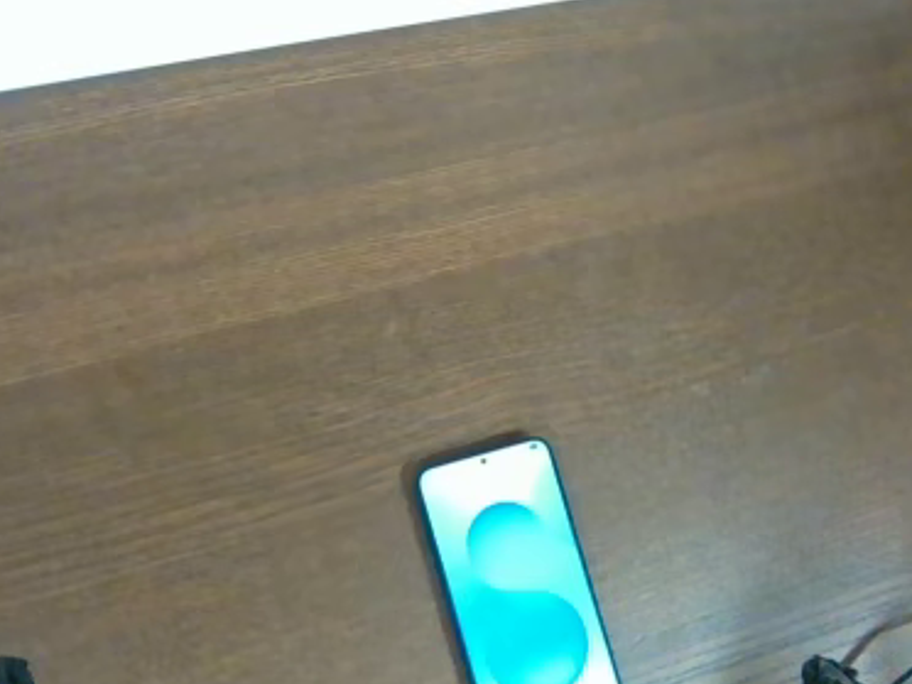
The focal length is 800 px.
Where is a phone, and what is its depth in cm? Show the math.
Pixel: (494, 501)
Edge pixels: (455, 622), (589, 582)
Span in the image = √((589 − 455)² + (622 − 582)²) = 140 px
Physical span ≈ 7.4 cm
Depth = focal length × physical span / span in the image = 800 × 7.4 / 140 = 42.3 cm
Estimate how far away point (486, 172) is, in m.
0.455
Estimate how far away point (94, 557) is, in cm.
38.0
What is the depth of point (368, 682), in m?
0.397
